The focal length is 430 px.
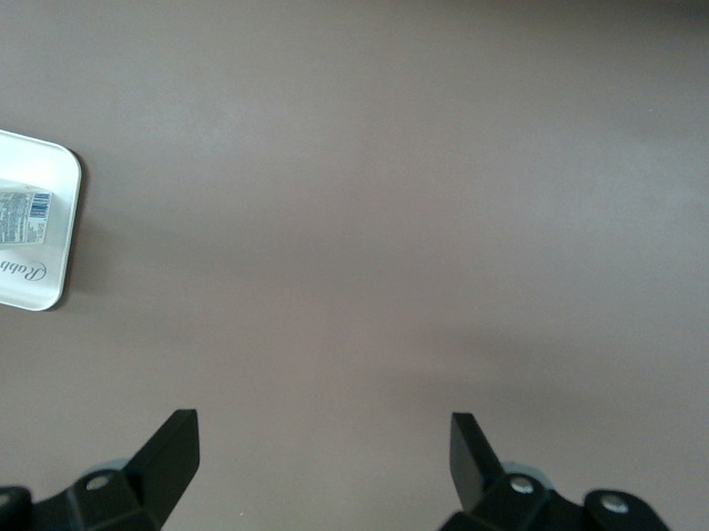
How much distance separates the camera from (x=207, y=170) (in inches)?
21.61

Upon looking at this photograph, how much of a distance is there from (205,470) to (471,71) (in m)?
0.65

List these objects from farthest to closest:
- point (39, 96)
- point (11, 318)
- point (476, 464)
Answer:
point (11, 318), point (39, 96), point (476, 464)

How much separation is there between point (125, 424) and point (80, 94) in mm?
444

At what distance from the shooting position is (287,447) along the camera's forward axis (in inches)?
23.68

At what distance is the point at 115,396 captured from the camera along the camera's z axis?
591 mm

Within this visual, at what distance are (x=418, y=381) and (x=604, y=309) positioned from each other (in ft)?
0.88

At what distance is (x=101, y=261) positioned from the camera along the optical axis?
565 mm

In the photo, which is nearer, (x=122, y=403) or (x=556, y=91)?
(x=556, y=91)

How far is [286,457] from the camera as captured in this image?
604 mm

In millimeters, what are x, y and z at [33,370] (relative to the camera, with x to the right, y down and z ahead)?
(-446, 142, 585)

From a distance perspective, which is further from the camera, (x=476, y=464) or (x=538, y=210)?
(x=538, y=210)

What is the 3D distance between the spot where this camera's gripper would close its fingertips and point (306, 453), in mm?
487

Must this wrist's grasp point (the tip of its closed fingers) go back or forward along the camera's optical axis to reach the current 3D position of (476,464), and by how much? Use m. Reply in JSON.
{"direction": "back", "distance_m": 0.049}

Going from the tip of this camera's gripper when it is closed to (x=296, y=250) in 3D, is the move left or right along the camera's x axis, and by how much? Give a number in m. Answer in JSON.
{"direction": "left", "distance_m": 0.069}

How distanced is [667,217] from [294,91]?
0.51 m

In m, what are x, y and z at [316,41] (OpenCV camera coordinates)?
(-0.051, -0.280, 0.528)

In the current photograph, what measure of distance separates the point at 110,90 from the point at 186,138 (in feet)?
0.37

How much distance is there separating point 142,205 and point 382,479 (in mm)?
500

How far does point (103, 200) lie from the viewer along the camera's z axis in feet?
1.82

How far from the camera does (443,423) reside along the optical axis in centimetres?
59.7

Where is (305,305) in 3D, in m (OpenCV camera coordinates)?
(-0.070, 0.052, 0.574)

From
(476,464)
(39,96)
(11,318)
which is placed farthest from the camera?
(11,318)

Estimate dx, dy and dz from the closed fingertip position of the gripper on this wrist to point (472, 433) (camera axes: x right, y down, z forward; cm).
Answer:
(4.6, -0.9, -3.4)

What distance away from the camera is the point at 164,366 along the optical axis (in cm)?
58.5

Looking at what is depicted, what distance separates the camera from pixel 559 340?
581mm

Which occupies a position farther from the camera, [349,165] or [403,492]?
[403,492]
